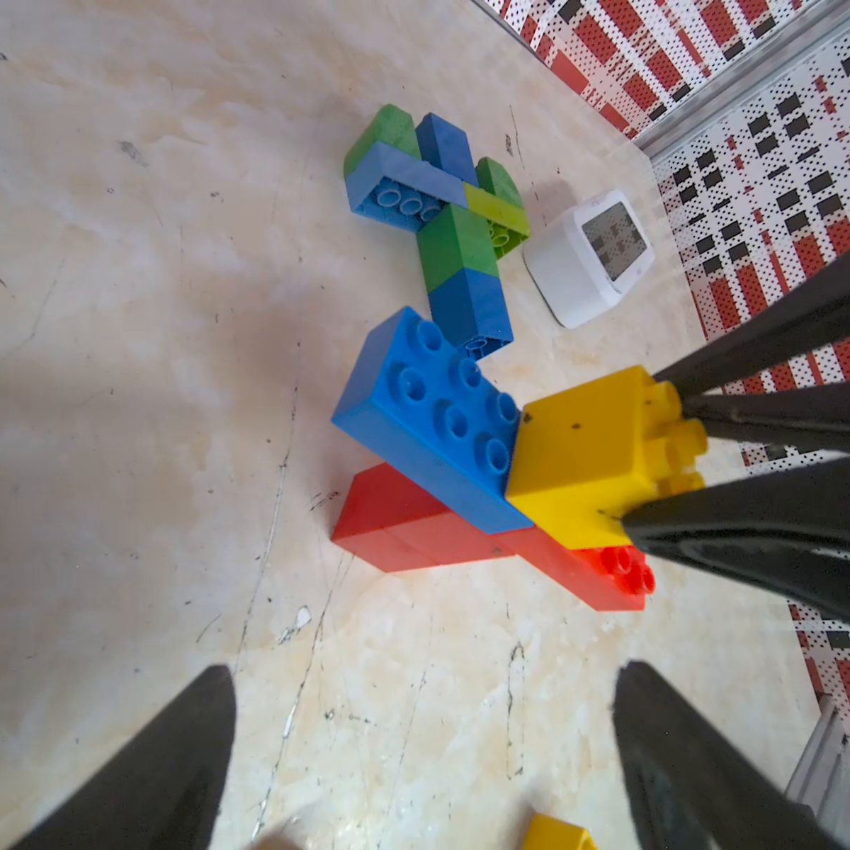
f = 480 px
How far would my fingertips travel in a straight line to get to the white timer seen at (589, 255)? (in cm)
~32.2 centimeters

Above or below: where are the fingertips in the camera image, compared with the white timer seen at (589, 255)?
below

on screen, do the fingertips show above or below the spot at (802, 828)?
above

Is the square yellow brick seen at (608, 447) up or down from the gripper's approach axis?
up

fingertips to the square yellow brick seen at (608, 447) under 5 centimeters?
no

